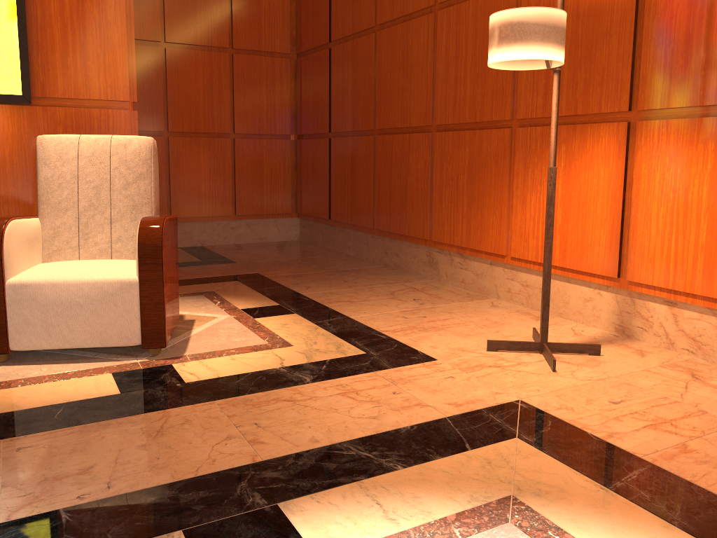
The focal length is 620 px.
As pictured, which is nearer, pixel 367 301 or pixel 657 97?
pixel 657 97

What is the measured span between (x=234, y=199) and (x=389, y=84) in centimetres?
218

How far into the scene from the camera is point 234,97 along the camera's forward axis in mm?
5994

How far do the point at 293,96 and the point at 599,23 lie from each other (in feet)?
12.4

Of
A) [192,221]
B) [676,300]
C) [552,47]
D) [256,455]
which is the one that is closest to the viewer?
[256,455]

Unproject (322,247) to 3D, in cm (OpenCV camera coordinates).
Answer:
(-35, 3, 602)

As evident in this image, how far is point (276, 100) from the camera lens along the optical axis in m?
6.20

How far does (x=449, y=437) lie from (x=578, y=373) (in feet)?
2.82

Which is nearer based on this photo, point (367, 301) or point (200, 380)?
point (200, 380)

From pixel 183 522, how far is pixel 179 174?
472 centimetres

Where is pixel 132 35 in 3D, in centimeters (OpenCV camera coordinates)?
(-128, -118, 351)

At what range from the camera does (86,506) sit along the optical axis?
1544 mm

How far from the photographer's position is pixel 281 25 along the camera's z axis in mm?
6130

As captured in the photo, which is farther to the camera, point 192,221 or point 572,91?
point 192,221

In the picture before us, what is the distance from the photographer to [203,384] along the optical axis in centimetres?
238

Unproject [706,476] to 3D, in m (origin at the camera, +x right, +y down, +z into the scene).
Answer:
(0.96, 0.64, 1.72)

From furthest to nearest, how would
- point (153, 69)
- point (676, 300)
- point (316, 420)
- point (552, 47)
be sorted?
point (153, 69) → point (676, 300) → point (552, 47) → point (316, 420)

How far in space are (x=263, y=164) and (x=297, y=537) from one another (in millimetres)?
5079

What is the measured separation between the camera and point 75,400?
2.21m

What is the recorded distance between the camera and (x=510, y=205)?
3686 millimetres

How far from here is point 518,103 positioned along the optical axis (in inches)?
140

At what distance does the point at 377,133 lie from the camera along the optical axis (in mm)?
4970

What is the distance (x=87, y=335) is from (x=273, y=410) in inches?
39.4
